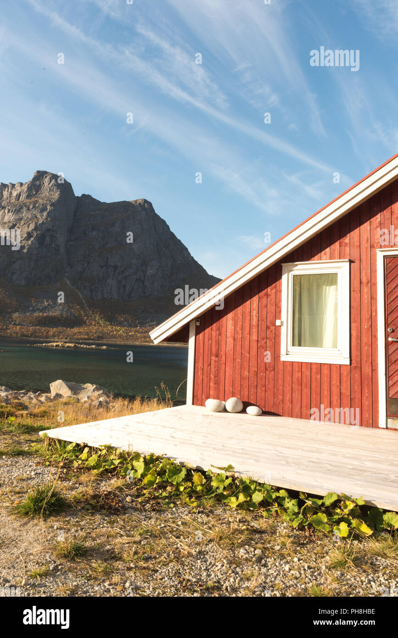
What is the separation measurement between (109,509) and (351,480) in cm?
248

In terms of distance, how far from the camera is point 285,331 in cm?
700

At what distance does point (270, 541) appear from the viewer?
316cm

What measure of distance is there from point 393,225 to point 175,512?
567cm

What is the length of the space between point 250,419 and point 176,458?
2538mm

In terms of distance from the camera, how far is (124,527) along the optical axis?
3.35 m

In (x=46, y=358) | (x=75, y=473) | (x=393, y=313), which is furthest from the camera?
(x=46, y=358)

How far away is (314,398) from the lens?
664 centimetres

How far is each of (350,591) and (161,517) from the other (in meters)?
1.78

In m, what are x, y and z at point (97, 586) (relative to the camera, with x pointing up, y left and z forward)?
(-1.80, 0.68, 2.46)

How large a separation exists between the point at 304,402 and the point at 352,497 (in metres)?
3.40

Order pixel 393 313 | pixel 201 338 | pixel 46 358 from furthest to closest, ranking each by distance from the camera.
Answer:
pixel 46 358 → pixel 201 338 → pixel 393 313

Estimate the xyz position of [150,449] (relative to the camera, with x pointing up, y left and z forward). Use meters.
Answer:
(-1.71, 0.64, 4.80)

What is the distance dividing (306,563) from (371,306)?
4582 millimetres

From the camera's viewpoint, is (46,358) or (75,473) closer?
(75,473)

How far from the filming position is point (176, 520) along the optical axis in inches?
138

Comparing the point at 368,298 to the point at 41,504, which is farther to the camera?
the point at 368,298

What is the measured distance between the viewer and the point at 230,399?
7289 mm

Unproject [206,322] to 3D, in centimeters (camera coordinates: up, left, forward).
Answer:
(-7, -17, 785)

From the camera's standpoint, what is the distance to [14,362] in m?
38.6

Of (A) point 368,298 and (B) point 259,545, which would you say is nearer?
(B) point 259,545

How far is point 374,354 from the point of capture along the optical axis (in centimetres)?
618

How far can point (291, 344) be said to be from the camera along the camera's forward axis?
22.8ft
